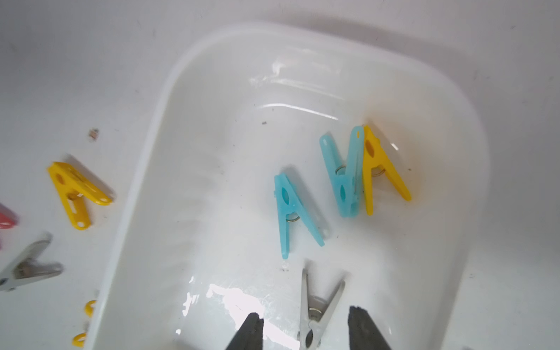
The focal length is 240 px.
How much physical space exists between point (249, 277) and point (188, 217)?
2.33 inches

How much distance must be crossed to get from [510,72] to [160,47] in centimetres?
25.3

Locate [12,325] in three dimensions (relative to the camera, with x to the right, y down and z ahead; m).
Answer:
(-0.219, 0.115, 0.191)

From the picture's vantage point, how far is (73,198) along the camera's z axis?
188 mm

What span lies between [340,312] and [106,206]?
19.1 centimetres

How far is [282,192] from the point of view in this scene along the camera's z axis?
0.17 m

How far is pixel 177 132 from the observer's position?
12.9 cm

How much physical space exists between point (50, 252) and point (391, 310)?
0.26 metres

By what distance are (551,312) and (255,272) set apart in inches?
7.66

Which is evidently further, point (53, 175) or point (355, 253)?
point (53, 175)

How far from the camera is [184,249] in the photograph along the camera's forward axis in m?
0.17

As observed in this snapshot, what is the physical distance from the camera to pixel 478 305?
0.511ft

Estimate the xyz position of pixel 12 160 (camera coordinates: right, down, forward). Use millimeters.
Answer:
(-223, -11, 197)

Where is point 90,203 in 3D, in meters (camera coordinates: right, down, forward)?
(-0.151, 0.021, 0.188)

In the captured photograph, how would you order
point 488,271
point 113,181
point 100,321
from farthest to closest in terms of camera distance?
point 113,181 → point 488,271 → point 100,321

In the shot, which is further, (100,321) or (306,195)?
(306,195)

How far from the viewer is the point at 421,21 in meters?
0.17

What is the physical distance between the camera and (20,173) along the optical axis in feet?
0.64

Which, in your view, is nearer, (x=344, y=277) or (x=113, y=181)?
(x=344, y=277)

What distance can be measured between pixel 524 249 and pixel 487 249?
0.91 inches

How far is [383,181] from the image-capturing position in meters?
0.16

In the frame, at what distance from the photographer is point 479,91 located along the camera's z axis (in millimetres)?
163

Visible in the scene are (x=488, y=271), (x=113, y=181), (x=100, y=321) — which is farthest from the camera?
(x=113, y=181)
